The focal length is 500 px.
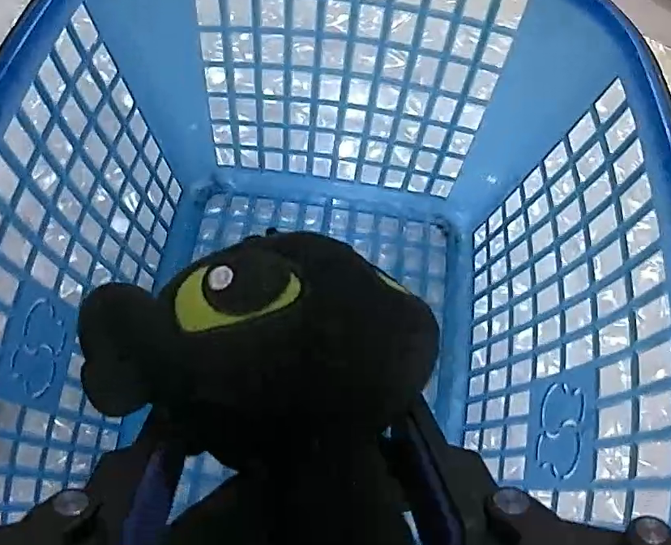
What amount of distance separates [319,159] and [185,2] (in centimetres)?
9.5

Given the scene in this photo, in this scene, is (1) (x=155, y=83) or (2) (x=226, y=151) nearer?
(1) (x=155, y=83)

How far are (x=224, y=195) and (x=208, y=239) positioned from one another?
2.4 centimetres

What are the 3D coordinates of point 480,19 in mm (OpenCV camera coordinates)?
(50, -85, 147)

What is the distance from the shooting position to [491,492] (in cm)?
8.4

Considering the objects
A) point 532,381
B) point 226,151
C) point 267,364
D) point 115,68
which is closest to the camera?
point 267,364

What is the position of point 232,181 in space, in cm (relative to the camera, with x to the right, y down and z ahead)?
(-4.9, -4.4, 23.2)

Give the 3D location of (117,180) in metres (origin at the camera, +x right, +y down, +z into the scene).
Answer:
(-0.075, -0.032, 0.159)

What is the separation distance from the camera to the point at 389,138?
203 mm

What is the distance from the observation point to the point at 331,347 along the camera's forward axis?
0.095 m

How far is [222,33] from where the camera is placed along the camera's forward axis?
0.518 ft

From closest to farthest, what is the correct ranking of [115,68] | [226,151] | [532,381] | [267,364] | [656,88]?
[267,364] < [656,88] < [115,68] < [532,381] < [226,151]

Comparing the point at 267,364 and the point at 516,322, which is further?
the point at 516,322

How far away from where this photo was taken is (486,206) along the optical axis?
0.214 m

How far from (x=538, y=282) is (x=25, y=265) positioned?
0.167m

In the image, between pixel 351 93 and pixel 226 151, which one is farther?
pixel 226 151

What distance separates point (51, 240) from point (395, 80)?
0.428ft

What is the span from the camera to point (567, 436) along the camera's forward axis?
0.135 meters

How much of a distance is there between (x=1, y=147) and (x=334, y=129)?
5.27 inches

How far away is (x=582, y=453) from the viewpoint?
0.126m

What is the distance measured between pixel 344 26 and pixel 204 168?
0.097 meters

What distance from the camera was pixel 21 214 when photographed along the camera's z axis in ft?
0.370

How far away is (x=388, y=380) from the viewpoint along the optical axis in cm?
10.0
